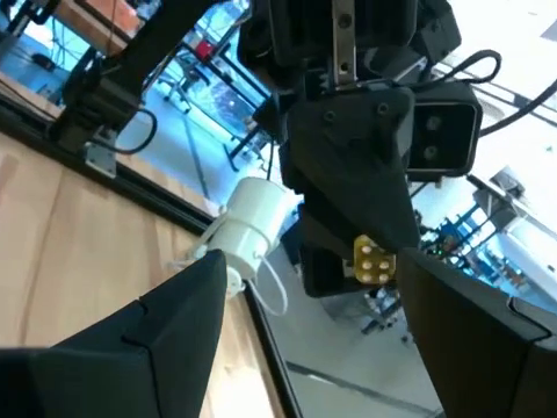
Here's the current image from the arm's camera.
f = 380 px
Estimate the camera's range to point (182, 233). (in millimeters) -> approx. 700 mm
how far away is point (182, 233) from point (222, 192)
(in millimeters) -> approx. 2704 mm
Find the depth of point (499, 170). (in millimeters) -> approx. 4211 mm
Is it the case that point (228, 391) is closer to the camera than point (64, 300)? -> no
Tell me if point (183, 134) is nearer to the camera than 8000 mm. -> yes
